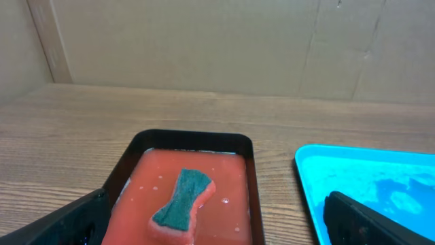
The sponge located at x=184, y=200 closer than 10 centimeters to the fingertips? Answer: No.
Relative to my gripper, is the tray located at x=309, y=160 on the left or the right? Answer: Right for the tray located at x=309, y=160.
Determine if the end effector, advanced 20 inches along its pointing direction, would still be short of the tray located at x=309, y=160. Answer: No.
